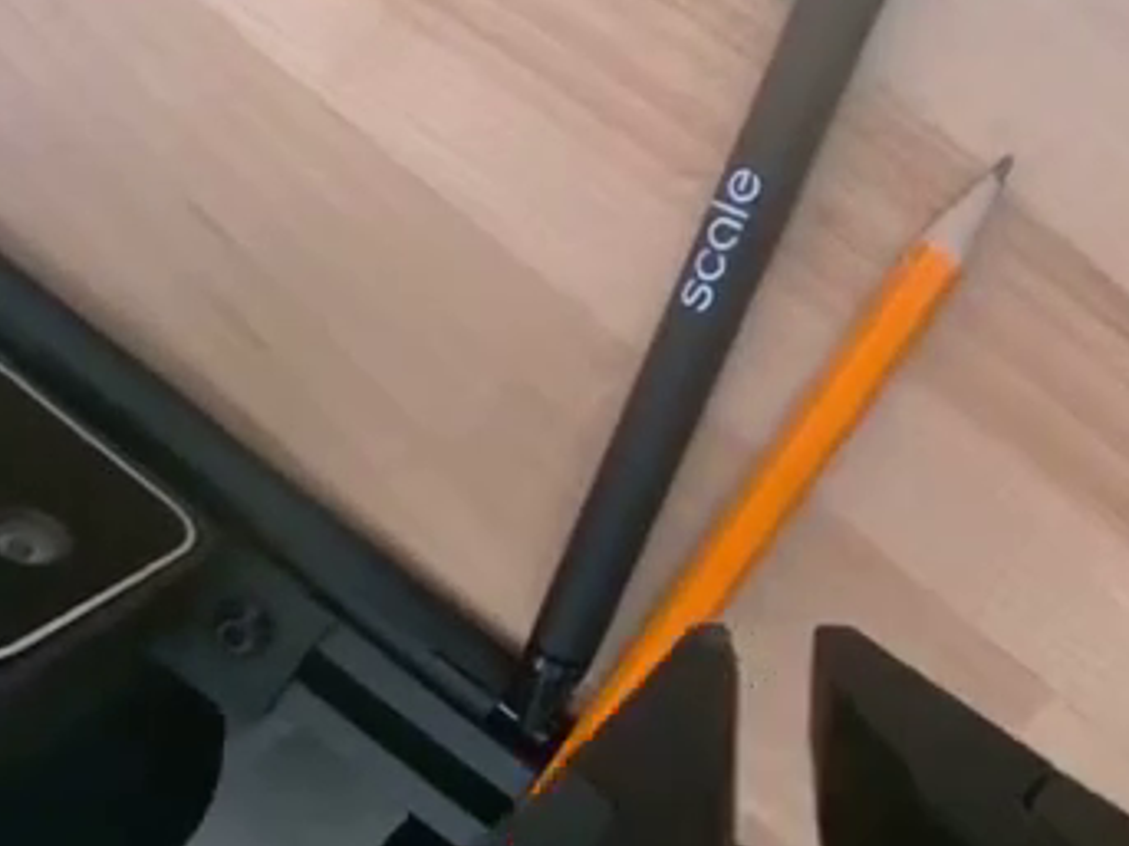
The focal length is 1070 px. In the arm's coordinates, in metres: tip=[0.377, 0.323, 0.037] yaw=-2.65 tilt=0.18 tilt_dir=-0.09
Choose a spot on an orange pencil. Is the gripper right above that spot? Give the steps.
Orange pencil: at (821, 409)
Spot straight below the gripper: (787, 549)
Gap right in the image ~ 0.004 m
Gap up in the image ~ 0.020 m
Image right, in the arm's axes = (cos(yaw), sin(yaw)) = (cos(-2.65), sin(-2.65)) = (-0.882, -0.472)
Image up, in the arm's axes = (-sin(yaw), cos(yaw)) = (0.472, -0.882)
Move = gap right * image right + gap up * image up = 0.004 * (-0.882, -0.472) + 0.020 * (0.472, -0.882) = (0.006, -0.020) m
Target = tip + move = (0.377, 0.323) + (0.006, -0.020) = (0.383, 0.303) m
Distance to move = sqrt(0.006**2 + (-0.020)**2) = 0.021 m
Lined up (within 0.02 m)? 0.021 >= 0.02, so no
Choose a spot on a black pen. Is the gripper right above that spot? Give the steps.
Black pen: at (706, 327)
Spot straight below the gripper: (787, 549)
Gap right in the image ~ -0.011 m
Gap up in the image ~ 0.030 m
Image right, in the arm's axes = (cos(yaw), sin(yaw)) = (cos(-2.65), sin(-2.65)) = (-0.882, -0.472)
Image up, in the arm's axes = (-sin(yaw), cos(yaw)) = (0.472, -0.882)
Move = gap right * image right + gap up * image up = -0.011 * (-0.882, -0.472) + 0.030 * (0.472, -0.882) = (0.024, -0.021) m
Target = tip + move = (0.377, 0.323) + (0.024, -0.021) = (0.401, 0.302) m
Distance to move = sqrt(0.024**2 + (-0.021)**2) = 0.032 m
Lined up (within 0.02 m)? 0.032 >= 0.02, so no
